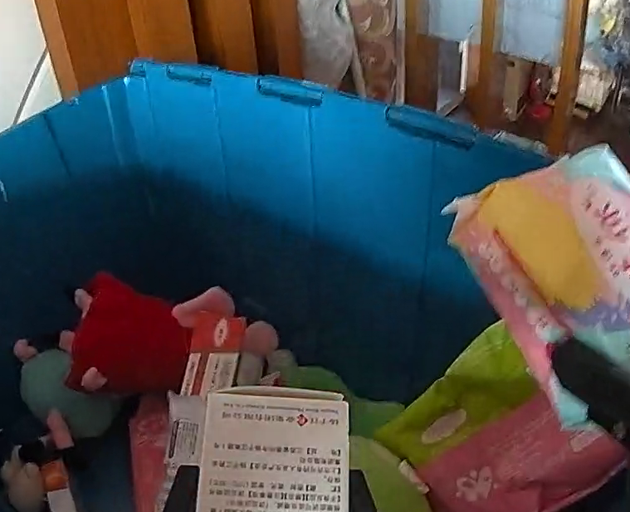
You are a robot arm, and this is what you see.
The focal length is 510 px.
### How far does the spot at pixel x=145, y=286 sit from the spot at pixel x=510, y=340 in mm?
about 417 mm

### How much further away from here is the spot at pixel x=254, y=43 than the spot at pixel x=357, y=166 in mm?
about 487 mm

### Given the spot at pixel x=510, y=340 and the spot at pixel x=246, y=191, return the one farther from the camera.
the spot at pixel x=246, y=191

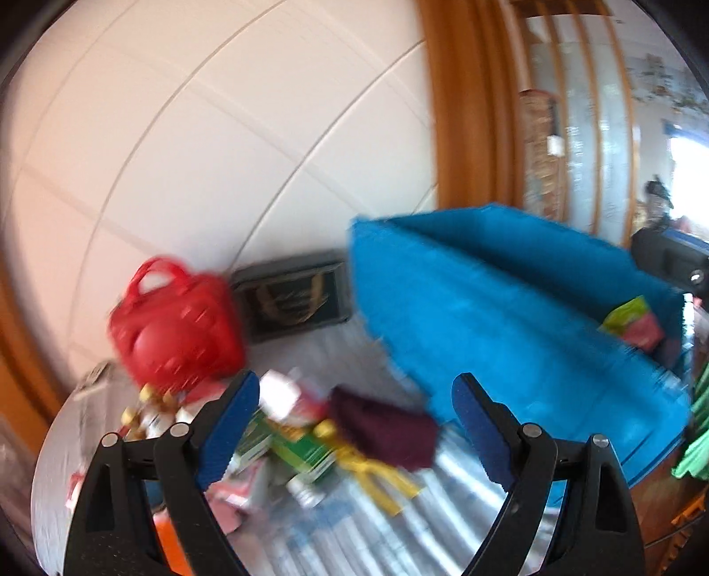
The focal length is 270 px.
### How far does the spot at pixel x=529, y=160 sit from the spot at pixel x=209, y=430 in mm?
about 1354 mm

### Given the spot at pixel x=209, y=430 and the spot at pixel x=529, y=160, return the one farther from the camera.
the spot at pixel x=529, y=160

